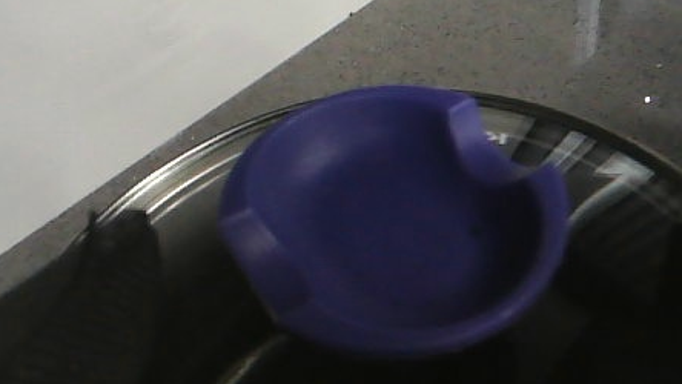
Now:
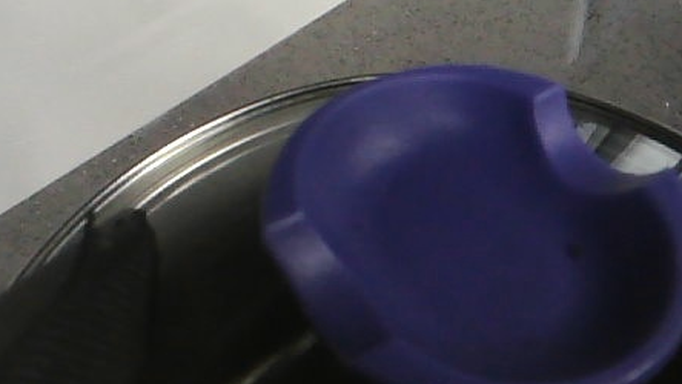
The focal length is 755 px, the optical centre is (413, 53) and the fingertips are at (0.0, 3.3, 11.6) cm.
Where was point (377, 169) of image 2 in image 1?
[320, 173]
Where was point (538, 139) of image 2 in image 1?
[452, 142]
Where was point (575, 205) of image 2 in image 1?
[477, 193]
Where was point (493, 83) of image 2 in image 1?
[416, 99]
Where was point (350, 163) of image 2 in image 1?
[297, 170]
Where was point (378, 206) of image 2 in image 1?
[319, 202]
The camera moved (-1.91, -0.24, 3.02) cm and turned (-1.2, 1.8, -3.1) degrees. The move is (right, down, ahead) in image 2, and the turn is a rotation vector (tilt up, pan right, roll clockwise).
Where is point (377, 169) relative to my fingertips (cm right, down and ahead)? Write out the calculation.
Match in image 1: (320, 173)
Lens distortion: small
Corrected for the turn = (320, 173) rotated by (1.2, -1.8, 3.1) degrees = (290, 152)
Parallax in x = 290 - 377 = -87 px
Pixels from centre = 290 - 413 = -123 px
Depth = (focal length * move right - pixels from centre * move ahead) / parallax = (755 * (-1.91) - (-123) * 3.02) / (-87) = (-1442.05 - (-371.46)) / (-87) = -1070.59 / (-87) = 12.3 cm
Right of the camera = (x - centre x) * depth / focal length = (377 - 413) * 12.3 / 755 = -0.6 cm
Down from the camera = (y - centre y) * depth / focal length = (169 - 53) * 12.3 / 755 = 1.9 cm
Offset = (right, down, depth) - fingertips = (-0.6, 1.9, 12.3) - (0.0, 3.3, 11.6) = (-0.6, -1.4, 0.7) cm
Between the fingers? maybe
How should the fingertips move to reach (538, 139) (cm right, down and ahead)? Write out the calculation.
Match in image 1: (452, 142)
Lens distortion: small
Corrected for the turn = (452, 142) rotated by (1.2, -1.8, 3.1) degrees = (424, 127)
Parallax in x = 424 - 538 = -114 px
Pixels from centre = 424 - 413 = 11 px
Depth = (focal length * move right - pixels from centre * move ahead) / parallax = (755 * (-1.91) - 11 * 3.02) / (-114) = (-1442.05 - 33.22) / (-114) = -1475.27 / (-114) = 12.9 cm
Right of the camera = (x - centre x) * depth / focal length = (538 - 413) * 12.9 / 755 = 2.1 cm
Down from the camera = (y - centre y) * depth / focal length = (139 - 53) * 12.9 / 755 = 1.5 cm
Offset = (right, down, depth) - fingertips = (2.1, 1.5, 12.9) - (0.0, 3.3, 11.6) = (2.1, -1.8, 1.3) cm
Between the fingers? no
